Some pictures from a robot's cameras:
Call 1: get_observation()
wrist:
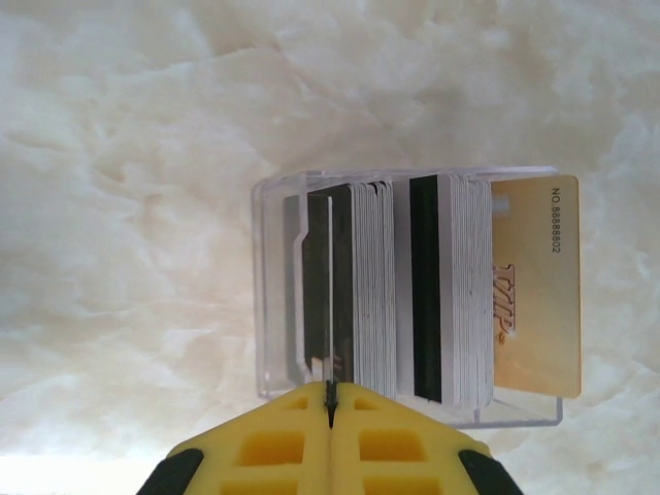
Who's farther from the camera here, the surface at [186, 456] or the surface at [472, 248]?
surface at [472, 248]
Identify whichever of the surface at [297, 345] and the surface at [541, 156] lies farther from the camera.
surface at [541, 156]
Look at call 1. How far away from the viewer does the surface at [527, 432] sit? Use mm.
229
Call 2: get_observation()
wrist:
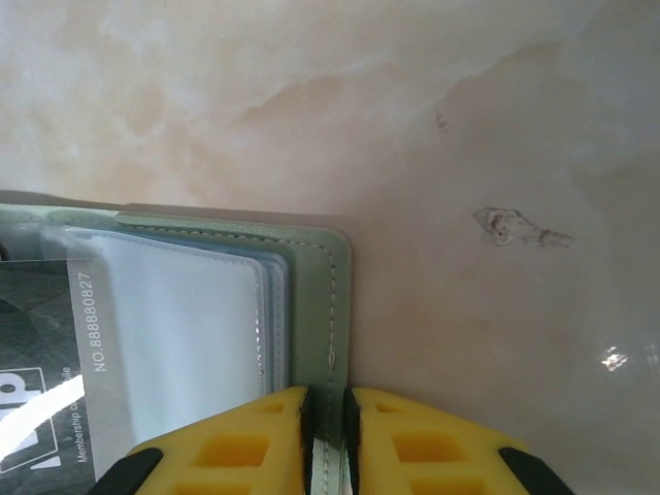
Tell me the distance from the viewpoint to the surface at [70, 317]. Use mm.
102
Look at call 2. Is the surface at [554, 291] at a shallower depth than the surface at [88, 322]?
yes
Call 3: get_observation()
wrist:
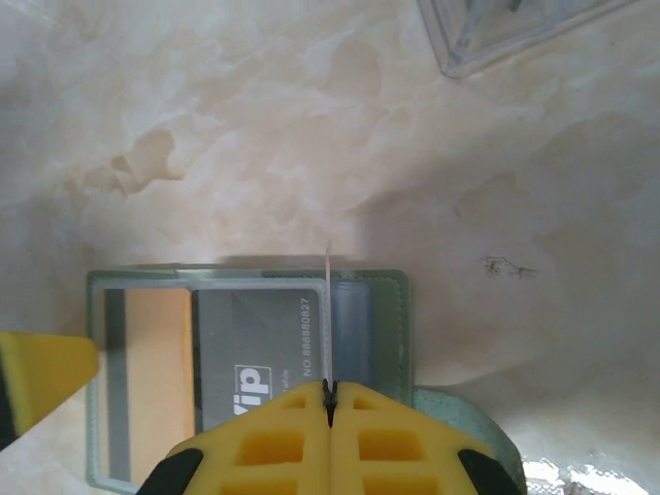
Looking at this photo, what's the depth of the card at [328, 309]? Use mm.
142
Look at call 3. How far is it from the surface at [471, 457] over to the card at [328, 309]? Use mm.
84
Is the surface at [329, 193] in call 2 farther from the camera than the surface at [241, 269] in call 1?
no
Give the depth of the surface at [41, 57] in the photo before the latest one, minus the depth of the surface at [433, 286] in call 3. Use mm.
-44
